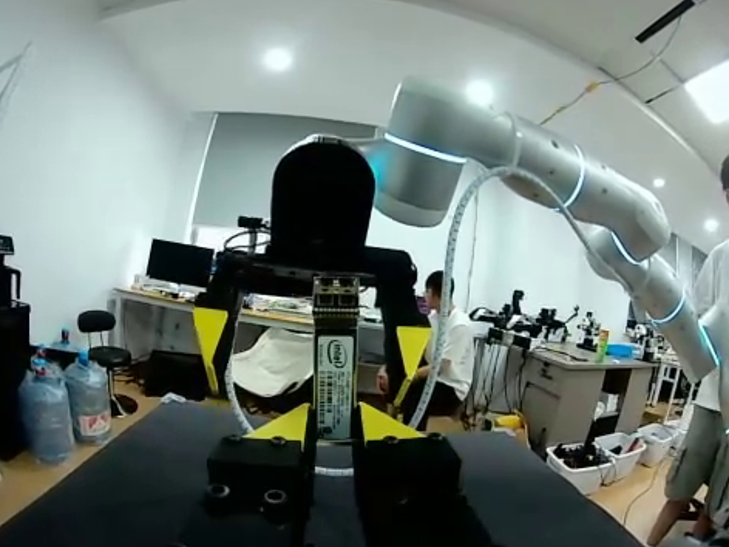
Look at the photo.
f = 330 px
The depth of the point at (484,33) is 140 centimeters.
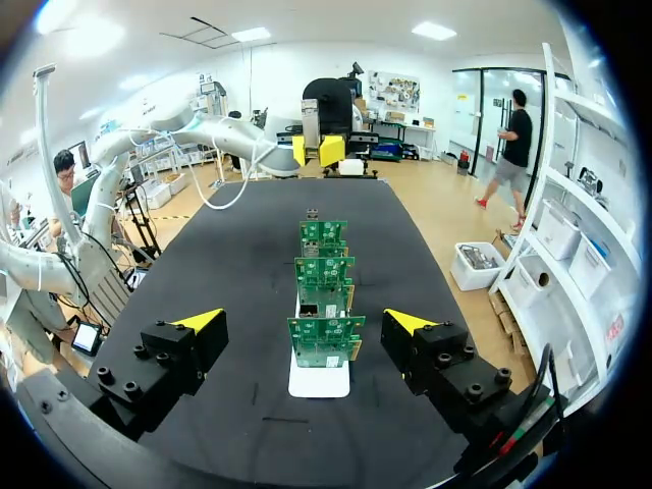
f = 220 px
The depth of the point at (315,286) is 25 centimeters.
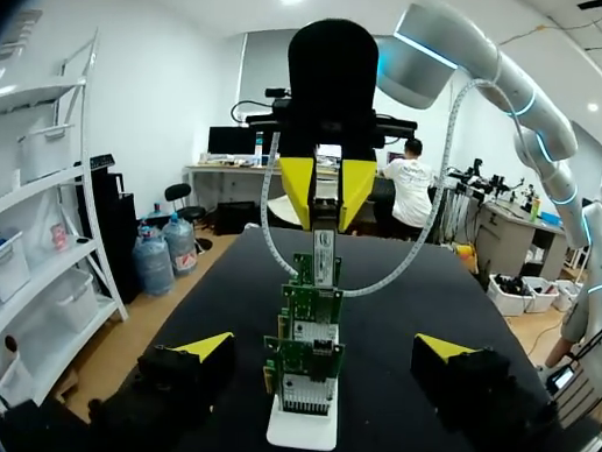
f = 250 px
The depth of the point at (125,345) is 104 centimeters.
